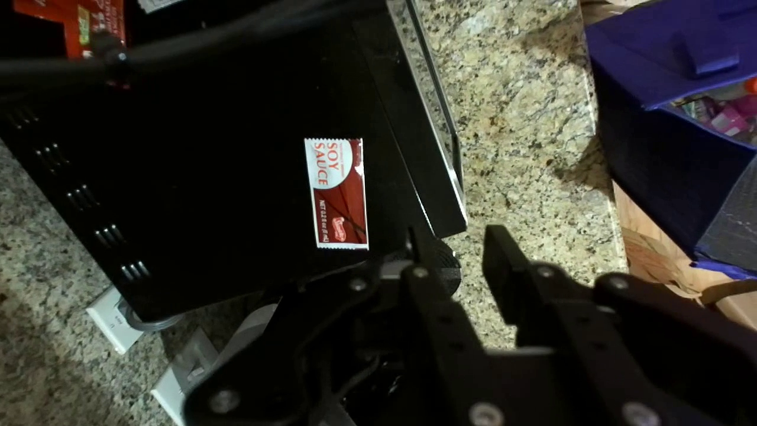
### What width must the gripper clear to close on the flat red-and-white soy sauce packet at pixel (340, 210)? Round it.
About 0.04m across.

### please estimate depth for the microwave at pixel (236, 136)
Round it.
0.33m, roughly.

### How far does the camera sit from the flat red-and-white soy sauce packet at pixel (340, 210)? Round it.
About 0.35m.

